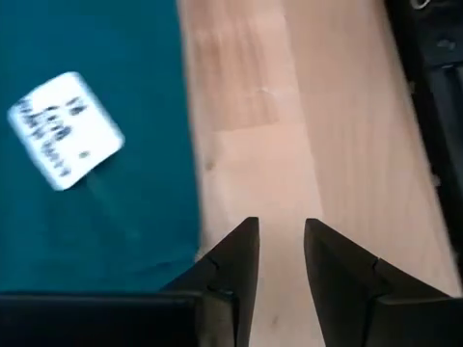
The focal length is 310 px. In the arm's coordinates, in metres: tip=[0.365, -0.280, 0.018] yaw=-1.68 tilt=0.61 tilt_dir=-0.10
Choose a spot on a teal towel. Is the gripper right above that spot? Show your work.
Teal towel: pixel (99, 236)
Going straight down, the gripper lands at: (276, 236)
Gap right in the image ≈ -0.076 m
Gap up in the image ≈ 0.001 m
Image right, in the arm's axes = (cos(yaw), sin(yaw)) = (cos(-1.68), sin(-1.68)) = (-0.109, -0.994)
Image up, in the arm's axes = (-sin(yaw), cos(yaw)) = (0.994, -0.109)
Move = gap right × image right + gap up × image up = -0.076 × (-0.109, -0.994) + 0.001 × (0.994, -0.109) = (0.009, 0.075) m
Goal = tip + move = (0.365, -0.280) + (0.009, 0.075) = (0.374, -0.205) m
Distance to move = √(0.009² + 0.075²) = 0.076 m
Lined up (within 0.02 m)? 0.076 ≥ 0.02, so no
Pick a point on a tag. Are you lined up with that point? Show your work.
Tag: pixel (69, 134)
Going straight down, the gripper lands at: (276, 236)
Gap right in the image ≈ -0.095 m
Gap up in the image ≈ 0.047 m
Image right, in the arm's axes = (cos(yaw), sin(yaw)) = (cos(-1.68), sin(-1.68)) = (-0.109, -0.994)
Image up, in the arm's axes = (-sin(yaw), cos(yaw)) = (0.994, -0.109)
Move = gap right × image right + gap up × image up = -0.095 × (-0.109, -0.994) + 0.047 × (0.994, -0.109) = (0.057, 0.089) m
Goal = tip + move = (0.365, -0.280) + (0.057, 0.089) = (0.422, -0.191) m
Distance to move = √(0.057² + 0.089²) = 0.106 m
Lined up (within 0.02 m)? 0.106 ≥ 0.02, so no
